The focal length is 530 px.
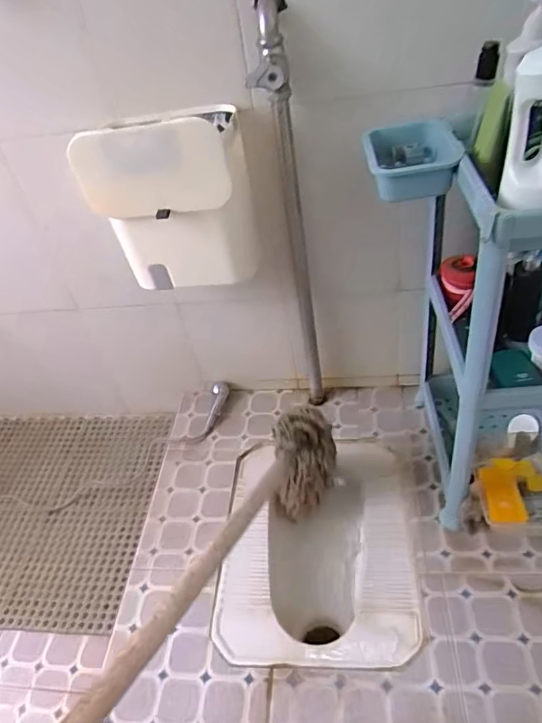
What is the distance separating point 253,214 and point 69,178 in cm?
36.9

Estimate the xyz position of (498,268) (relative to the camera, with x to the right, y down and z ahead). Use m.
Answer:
(0.285, -0.117, 0.664)

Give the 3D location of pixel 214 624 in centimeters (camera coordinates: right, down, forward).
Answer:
(-10.3, 47.9, 96.2)

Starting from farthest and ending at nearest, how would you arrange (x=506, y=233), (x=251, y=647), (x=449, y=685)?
(x=251, y=647), (x=449, y=685), (x=506, y=233)

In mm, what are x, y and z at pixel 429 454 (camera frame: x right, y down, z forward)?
(356, 209, 1186)

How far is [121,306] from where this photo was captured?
127.9 cm

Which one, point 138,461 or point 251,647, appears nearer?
point 251,647

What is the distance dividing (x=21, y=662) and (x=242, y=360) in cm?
79.5

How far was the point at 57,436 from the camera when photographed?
4.997ft

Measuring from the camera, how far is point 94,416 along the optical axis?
59.97 inches

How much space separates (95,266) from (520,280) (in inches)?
34.78

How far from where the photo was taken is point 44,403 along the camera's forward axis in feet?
4.972

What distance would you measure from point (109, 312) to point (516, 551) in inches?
40.57

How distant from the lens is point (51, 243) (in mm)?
1170

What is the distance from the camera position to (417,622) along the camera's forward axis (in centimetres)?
91.9

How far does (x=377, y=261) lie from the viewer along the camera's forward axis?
1144 millimetres

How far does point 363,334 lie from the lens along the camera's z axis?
1.300 metres

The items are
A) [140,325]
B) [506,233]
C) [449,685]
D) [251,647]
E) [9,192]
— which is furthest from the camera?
[140,325]

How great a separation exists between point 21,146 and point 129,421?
29.95 inches

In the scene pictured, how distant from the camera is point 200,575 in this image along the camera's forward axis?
0.602 meters

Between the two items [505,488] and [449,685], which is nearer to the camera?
[449,685]

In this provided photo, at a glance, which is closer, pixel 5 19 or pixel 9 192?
pixel 5 19

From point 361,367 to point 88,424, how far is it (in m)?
0.797
